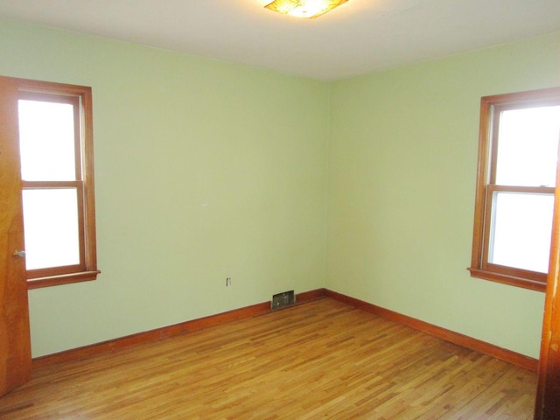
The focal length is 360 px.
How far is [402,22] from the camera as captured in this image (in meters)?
2.49

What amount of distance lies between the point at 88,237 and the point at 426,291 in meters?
3.13

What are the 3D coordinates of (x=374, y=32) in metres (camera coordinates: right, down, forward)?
(0.71, -1.32, 2.69)

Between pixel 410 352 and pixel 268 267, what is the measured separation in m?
1.68

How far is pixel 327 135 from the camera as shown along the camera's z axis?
4465 mm

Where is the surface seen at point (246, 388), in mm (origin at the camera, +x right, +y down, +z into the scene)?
(-243, 1290, 2609)

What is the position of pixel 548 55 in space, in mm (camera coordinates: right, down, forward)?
(2009, -1157, 2711)

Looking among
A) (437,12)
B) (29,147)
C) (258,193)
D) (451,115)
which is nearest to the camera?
(437,12)

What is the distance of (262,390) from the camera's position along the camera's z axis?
2.59 m

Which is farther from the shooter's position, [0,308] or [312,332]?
[312,332]

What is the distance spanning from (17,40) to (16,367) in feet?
7.57

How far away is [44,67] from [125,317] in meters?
2.09

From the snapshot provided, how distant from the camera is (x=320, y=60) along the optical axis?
3453mm

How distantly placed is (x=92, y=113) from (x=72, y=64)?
376mm

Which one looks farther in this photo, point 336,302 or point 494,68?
point 336,302

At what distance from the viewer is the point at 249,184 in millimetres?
3844

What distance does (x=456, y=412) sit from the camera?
2.38 meters

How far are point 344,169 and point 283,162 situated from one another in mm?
752

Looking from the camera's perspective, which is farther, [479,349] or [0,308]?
[479,349]

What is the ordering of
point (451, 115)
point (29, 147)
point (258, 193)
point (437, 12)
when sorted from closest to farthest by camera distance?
point (437, 12) < point (29, 147) < point (451, 115) < point (258, 193)

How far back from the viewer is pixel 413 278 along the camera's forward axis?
3684 millimetres

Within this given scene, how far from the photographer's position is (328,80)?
4.32 metres

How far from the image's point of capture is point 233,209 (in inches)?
147
